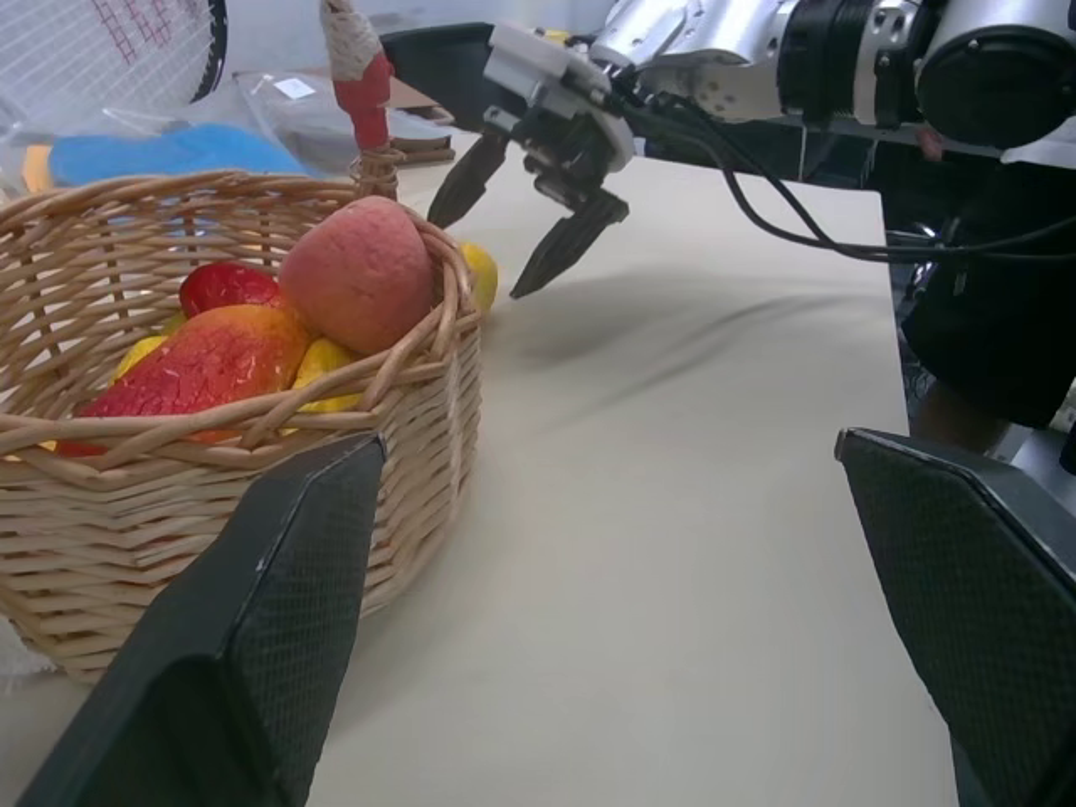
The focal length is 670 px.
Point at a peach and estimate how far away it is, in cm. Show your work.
Location: (357, 276)
Edges: (307, 324), (418, 231)
Span in pixels = √((418 − 307)² + (324 − 231)²) = 145 px
Physical span ≈ 5.6 cm
Depth = focal length × physical span / span in pixels = 670 × 5.6 / 145 = 25.9 cm
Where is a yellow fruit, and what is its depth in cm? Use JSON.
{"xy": [483, 268], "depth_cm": 37.2}
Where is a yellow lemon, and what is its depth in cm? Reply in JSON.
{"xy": [327, 348], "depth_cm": 25.0}
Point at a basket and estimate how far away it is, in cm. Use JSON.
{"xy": [98, 530], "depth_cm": 15.7}
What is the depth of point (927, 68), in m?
0.286
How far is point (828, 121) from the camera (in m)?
0.337
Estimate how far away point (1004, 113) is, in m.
0.281
